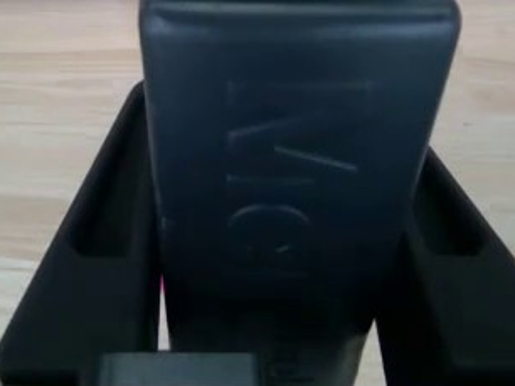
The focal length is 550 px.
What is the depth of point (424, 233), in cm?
8.6
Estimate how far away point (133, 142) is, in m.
0.101
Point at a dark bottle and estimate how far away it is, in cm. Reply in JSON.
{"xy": [300, 17], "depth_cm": 5.7}
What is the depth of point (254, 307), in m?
0.085
